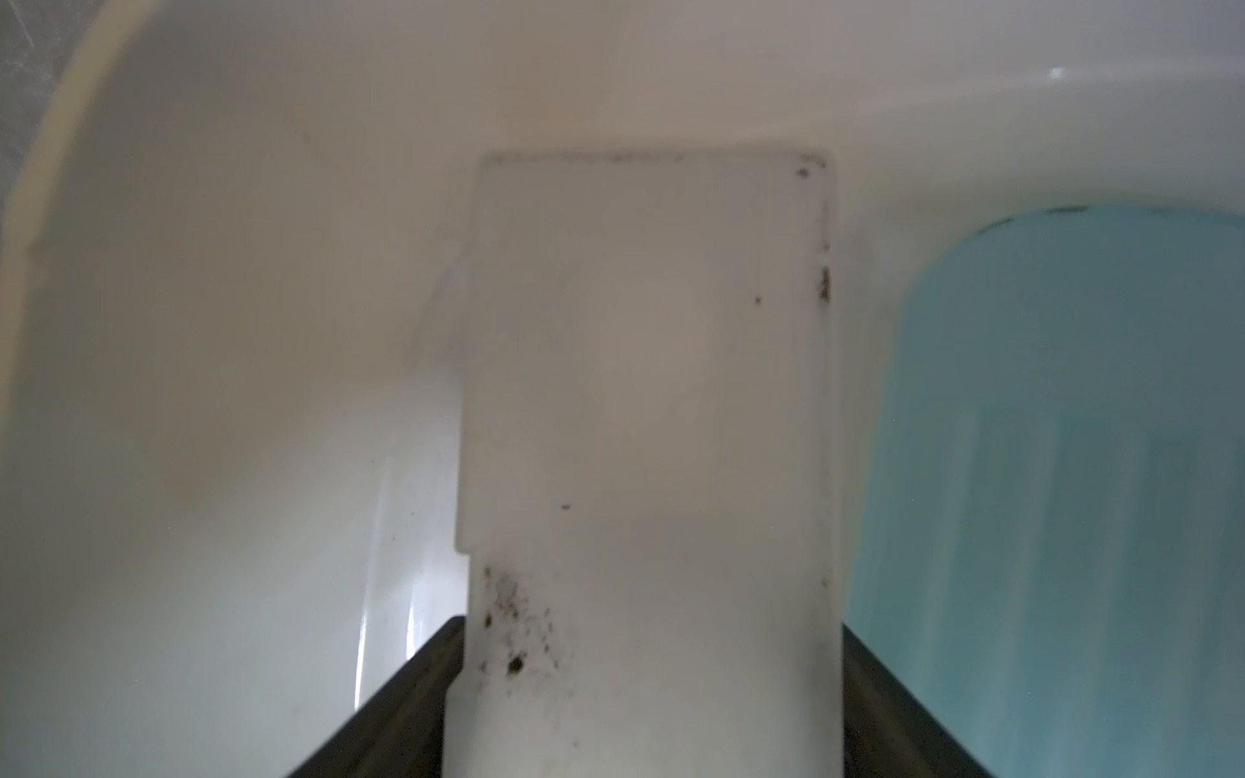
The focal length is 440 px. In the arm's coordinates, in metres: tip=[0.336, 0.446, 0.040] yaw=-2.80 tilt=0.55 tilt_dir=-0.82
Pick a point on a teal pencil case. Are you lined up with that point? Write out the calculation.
Teal pencil case: pixel (1078, 471)
Going straight down, the gripper lands at: (630, 640)
Gap right in the image: about 0.087 m
Gap up in the image: about 0.036 m
Image right, in the arm's axes = (cos(yaw), sin(yaw)) = (cos(-2.80), sin(-2.80)) = (-0.942, -0.335)
Image up, in the arm's axes = (-sin(yaw), cos(yaw)) = (0.335, -0.942)
Move = gap right * image right + gap up * image up = 0.087 * (-0.942, -0.335) + 0.036 * (0.335, -0.942) = (-0.070, -0.063) m
New position = tip + move = (0.336, 0.446) + (-0.070, -0.063) = (0.266, 0.383) m
Distance to move = sqrt((-0.070)^2 + (-0.063)^2) = 0.094 m
Lined up (within 0.02 m)? 0.094 >= 0.02, so no
